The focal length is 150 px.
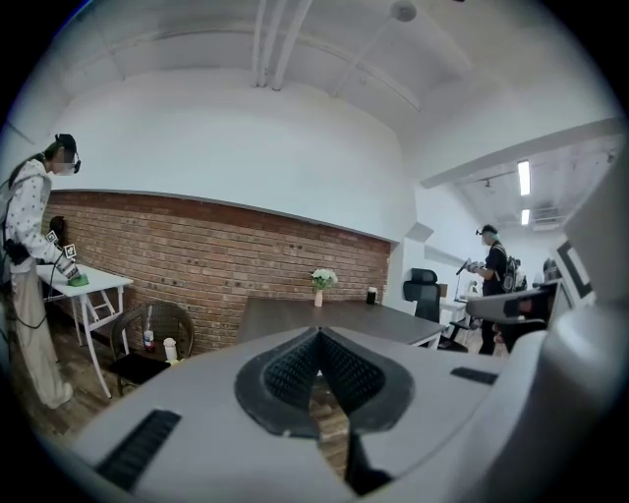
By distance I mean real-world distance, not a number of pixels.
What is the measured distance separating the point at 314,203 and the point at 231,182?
0.64m

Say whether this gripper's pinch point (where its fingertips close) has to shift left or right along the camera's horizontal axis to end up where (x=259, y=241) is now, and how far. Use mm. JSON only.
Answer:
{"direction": "left", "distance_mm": 456}

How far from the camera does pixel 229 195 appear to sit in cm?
90.7

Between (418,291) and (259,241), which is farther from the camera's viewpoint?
(418,291)

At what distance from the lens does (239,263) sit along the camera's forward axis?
1.05m

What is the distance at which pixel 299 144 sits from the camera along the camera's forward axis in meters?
1.10

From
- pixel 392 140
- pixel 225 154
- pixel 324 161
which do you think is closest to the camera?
pixel 225 154

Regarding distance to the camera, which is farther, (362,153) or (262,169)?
(362,153)

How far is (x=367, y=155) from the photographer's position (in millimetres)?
1383

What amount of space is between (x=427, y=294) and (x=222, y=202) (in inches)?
81.65

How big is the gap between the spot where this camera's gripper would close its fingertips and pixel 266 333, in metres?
0.59

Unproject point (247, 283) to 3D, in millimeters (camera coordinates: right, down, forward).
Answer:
(-538, 239, 1062)

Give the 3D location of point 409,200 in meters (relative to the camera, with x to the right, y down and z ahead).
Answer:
(1.005, -0.565, 1.430)

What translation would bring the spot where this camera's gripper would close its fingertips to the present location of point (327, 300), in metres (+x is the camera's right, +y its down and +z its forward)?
(0.085, 0.379, 1.192)

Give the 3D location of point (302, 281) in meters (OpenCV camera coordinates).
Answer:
(-0.128, 0.245, 1.226)

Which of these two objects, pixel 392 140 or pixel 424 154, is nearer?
pixel 424 154

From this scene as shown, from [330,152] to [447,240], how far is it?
2.33 metres

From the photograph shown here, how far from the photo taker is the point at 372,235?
1.38 meters

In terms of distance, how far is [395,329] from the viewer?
731 millimetres

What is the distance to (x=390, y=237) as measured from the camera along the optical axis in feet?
4.74

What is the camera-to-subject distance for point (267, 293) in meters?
1.12

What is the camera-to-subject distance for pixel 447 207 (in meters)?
2.13

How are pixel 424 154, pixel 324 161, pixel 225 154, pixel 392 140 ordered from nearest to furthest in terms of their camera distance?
pixel 225 154 < pixel 324 161 < pixel 424 154 < pixel 392 140

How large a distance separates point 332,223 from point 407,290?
40.41 inches

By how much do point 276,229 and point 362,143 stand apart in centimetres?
130.4

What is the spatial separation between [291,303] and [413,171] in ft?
6.38

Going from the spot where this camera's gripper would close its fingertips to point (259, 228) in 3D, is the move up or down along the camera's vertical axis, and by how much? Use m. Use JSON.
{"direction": "up", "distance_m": 0.241}
